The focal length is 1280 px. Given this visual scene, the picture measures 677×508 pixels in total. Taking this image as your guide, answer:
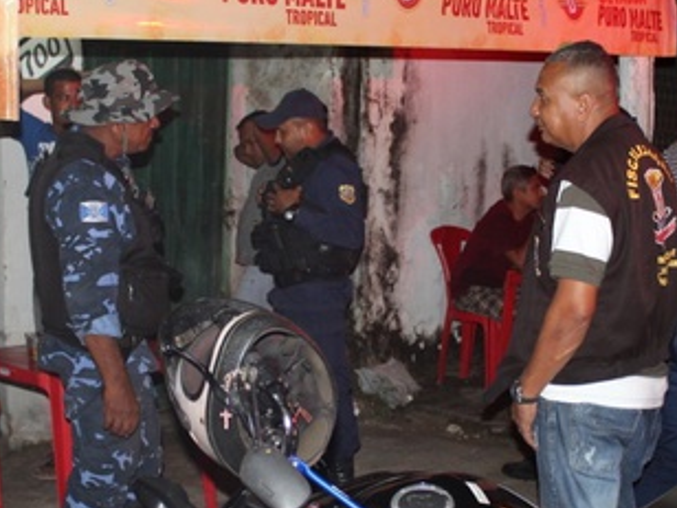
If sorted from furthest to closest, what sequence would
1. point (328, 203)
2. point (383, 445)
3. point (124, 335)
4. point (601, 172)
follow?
point (383, 445) → point (328, 203) → point (124, 335) → point (601, 172)

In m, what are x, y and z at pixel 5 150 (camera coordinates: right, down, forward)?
(-1.67, -0.52, 6.51)

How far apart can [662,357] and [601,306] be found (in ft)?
0.98

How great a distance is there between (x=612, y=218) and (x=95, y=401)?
1.88 metres

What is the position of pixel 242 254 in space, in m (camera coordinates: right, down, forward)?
(-0.51, 0.00, 6.90)

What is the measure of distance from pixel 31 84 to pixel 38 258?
2.38m

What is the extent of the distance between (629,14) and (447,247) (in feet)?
7.98

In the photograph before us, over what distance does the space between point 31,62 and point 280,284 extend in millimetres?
1898

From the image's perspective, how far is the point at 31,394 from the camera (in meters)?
6.80

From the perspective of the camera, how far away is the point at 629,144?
381 cm

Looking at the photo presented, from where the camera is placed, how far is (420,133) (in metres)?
8.81

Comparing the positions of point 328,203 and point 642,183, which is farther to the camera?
point 328,203

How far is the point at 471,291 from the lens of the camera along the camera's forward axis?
26.4 feet

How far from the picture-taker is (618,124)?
3848 millimetres

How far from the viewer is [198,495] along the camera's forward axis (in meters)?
6.13

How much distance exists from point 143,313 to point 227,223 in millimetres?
3548

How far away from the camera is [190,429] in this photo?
110 inches

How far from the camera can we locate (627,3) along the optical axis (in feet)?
22.1

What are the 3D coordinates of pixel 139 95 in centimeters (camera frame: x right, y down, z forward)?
(-68, -54, 444)

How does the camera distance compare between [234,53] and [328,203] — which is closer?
[328,203]

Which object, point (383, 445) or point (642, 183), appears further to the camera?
point (383, 445)

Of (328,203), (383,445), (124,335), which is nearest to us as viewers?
(124,335)

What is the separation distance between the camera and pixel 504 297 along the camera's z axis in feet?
25.7
